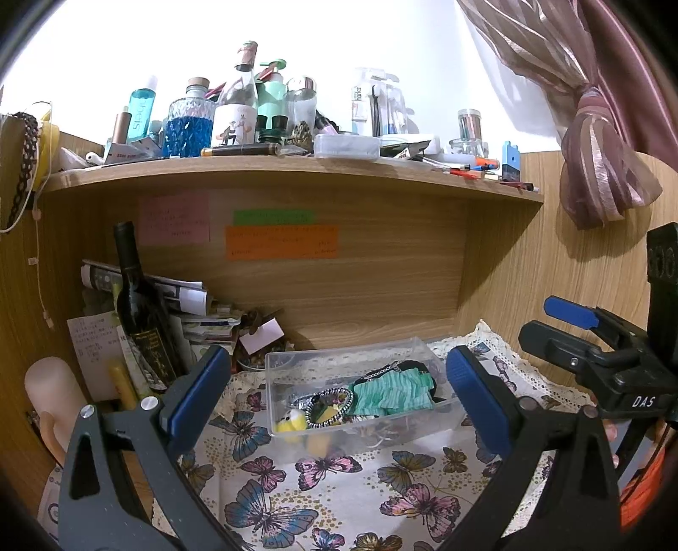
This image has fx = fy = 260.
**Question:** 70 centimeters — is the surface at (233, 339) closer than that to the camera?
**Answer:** Yes

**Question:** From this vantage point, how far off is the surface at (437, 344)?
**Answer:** 52.2 centimeters

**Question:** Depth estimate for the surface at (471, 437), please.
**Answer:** 28.3 centimeters

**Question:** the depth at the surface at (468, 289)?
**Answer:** 56.5 centimeters

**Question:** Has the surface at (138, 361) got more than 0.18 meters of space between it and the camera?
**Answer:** Yes

